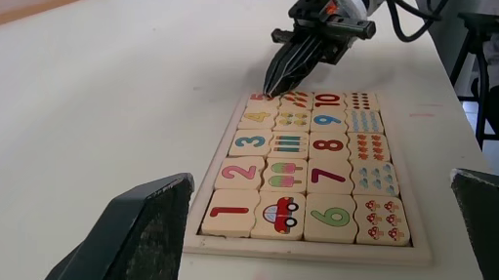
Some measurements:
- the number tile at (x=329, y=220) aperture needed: 0.026m
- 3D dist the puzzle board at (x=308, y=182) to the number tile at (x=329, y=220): 0.034m
